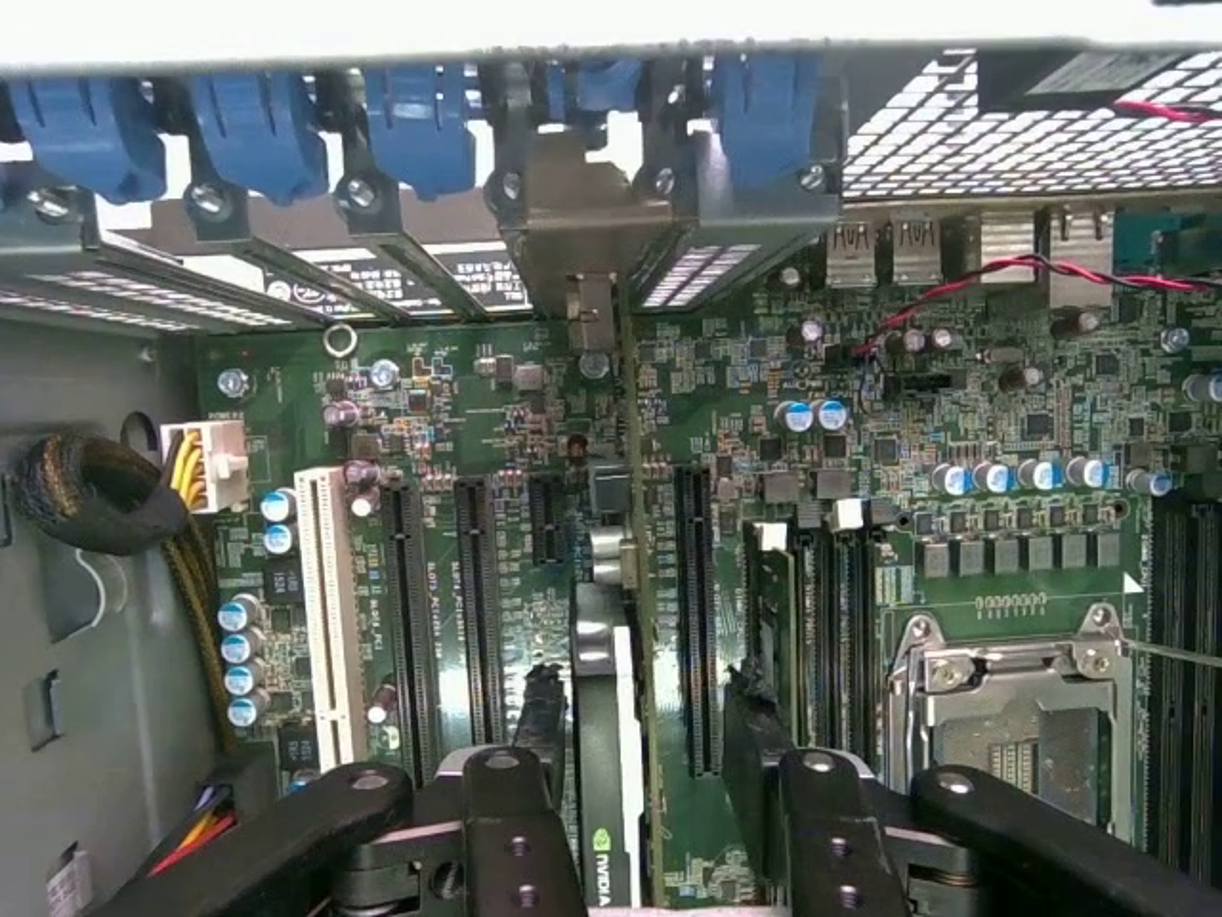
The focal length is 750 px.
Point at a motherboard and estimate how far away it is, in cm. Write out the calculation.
Pixel: (905, 524)
Edges: (234, 642), (1151, 532)
Apparent span = sqrt((1151 - 234)^2 + (642 - 532)^2) = 924 px
True span: about 26.9 cm
Distance = focal length * true span / apparent span = 750 * 26.9 / 924 = 21.8 cm
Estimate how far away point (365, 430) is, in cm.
21.1
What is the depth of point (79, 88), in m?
0.084
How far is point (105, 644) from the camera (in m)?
0.175
